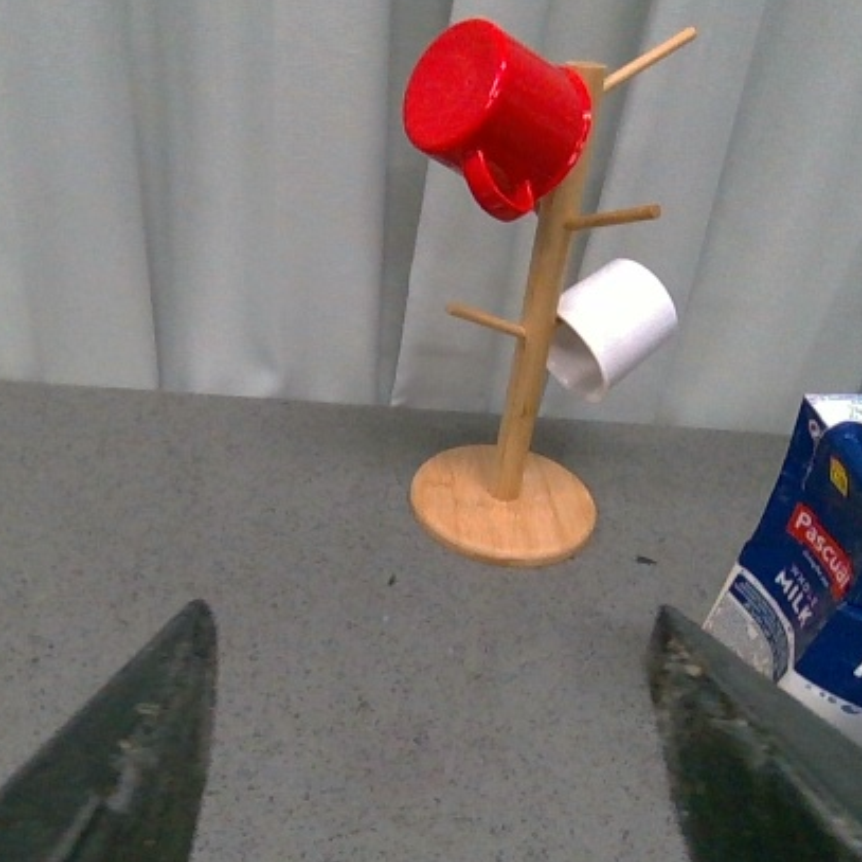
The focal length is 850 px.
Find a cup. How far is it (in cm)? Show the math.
Position in the image: (498, 113)
Opposite edges: (429, 46), (566, 175)
Span in pixels = √((566 − 429)² + (175 − 46)²) = 188 px
True span ≈ 9.4 cm
Distance = focal length × true span / span in pixels = 850 × 9.4 / 188 = 42.5 cm
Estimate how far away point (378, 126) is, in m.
0.595
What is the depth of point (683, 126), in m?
0.574
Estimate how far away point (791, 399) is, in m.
0.699
